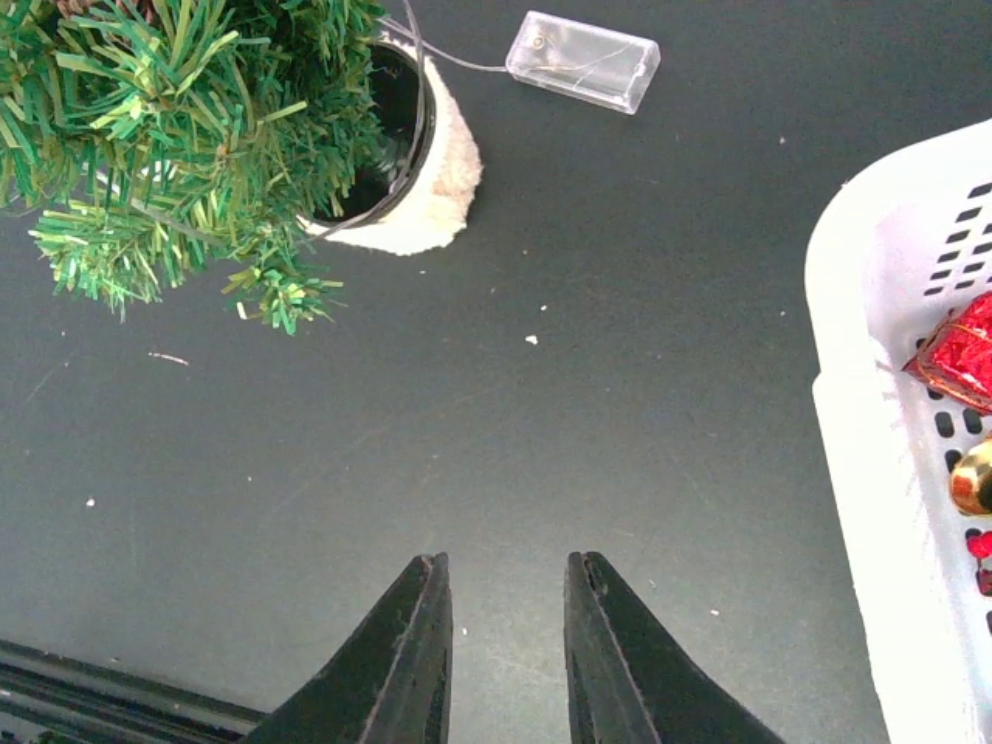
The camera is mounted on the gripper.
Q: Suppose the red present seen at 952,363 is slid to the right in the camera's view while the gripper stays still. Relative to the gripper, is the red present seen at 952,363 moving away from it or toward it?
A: Away from it
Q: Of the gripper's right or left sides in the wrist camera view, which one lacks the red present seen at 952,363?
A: Left
